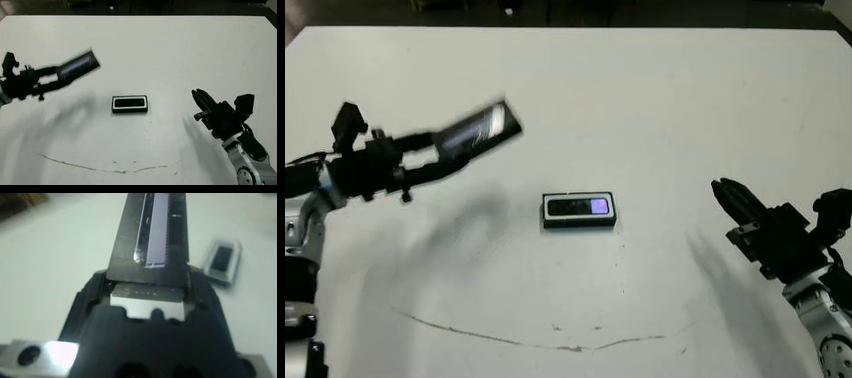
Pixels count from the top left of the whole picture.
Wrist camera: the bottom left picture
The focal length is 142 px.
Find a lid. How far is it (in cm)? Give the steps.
Position in the image: (151, 230)
Endpoints: (118, 229), (186, 238)
Apparent span = sqrt((186 - 118)**2 + (238 - 229)**2) = 69 px
True span ~ 5.2 cm
Distance = focal length * true span / apparent span = 142 * 5.2 / 69 = 10.7 cm
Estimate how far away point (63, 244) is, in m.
0.411
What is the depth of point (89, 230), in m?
0.457
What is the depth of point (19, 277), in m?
0.316
